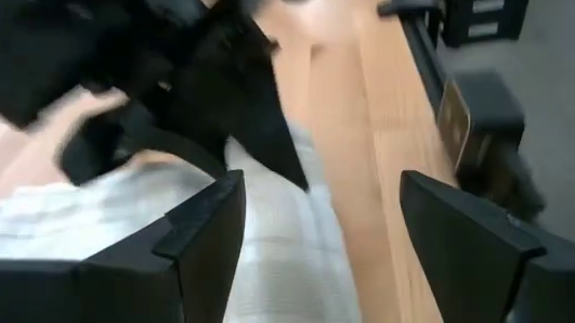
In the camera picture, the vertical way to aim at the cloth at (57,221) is down.
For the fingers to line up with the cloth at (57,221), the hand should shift 0.18 metres to the left.
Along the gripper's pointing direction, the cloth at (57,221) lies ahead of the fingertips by 0.12 metres.
